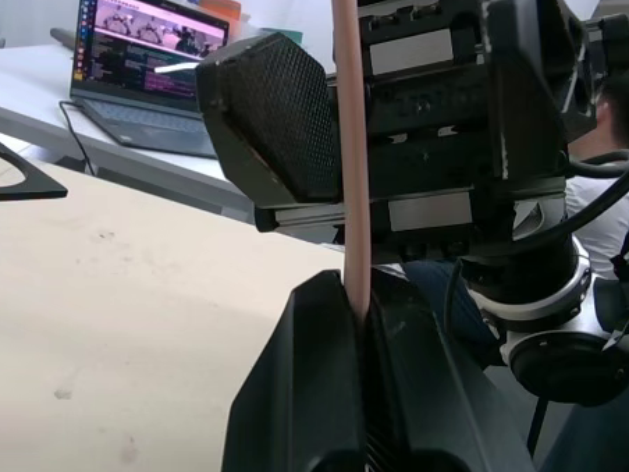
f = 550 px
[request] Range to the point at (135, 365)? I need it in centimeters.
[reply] 37.1 cm
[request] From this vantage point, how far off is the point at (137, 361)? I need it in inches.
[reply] 14.8 in
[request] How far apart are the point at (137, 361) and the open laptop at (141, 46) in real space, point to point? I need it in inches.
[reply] 37.5 in
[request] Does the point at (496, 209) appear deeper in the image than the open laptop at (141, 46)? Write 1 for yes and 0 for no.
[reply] 0
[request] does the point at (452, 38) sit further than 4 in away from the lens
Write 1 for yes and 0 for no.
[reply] 1
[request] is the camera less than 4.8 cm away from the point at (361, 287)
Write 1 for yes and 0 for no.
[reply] 0
